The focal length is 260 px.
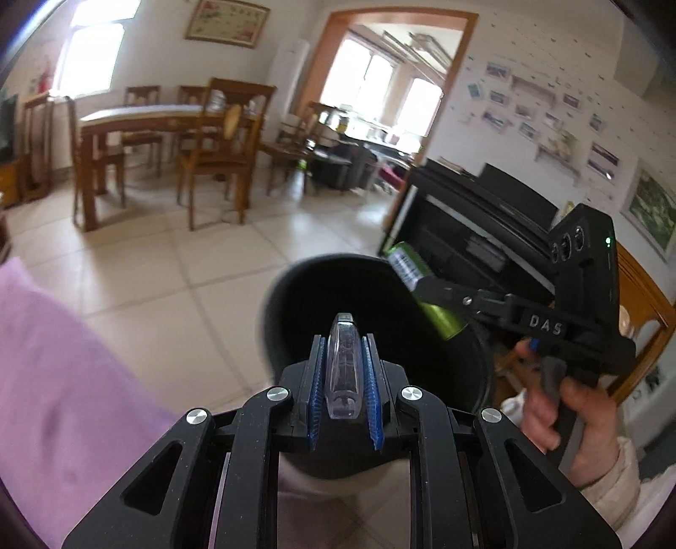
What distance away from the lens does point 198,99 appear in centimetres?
213.2

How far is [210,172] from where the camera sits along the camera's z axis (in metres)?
1.42

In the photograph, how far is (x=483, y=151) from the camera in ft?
5.33

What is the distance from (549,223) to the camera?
131.7cm

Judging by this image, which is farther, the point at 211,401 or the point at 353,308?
the point at 211,401

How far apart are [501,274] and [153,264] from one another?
78.99 inches

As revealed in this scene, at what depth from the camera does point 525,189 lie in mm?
1369

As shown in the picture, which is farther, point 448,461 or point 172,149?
point 172,149

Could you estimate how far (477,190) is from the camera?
4.528 ft

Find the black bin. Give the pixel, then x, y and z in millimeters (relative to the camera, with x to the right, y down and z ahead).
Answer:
(296, 296), at (-47, 14, 289)

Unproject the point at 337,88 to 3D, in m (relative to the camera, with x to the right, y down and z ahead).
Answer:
(-0.006, -2.857, 3.034)

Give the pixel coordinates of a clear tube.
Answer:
(343,368)

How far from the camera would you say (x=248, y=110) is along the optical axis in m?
1.23

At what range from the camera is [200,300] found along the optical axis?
110.9cm

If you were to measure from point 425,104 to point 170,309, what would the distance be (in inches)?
179.64

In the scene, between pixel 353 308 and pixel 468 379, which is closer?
pixel 468 379

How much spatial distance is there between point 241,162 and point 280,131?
1.62 meters

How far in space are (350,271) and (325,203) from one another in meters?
2.30

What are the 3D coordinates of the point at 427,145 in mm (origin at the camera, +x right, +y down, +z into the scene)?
(751, -1158, 1873)

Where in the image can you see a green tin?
(412, 270)
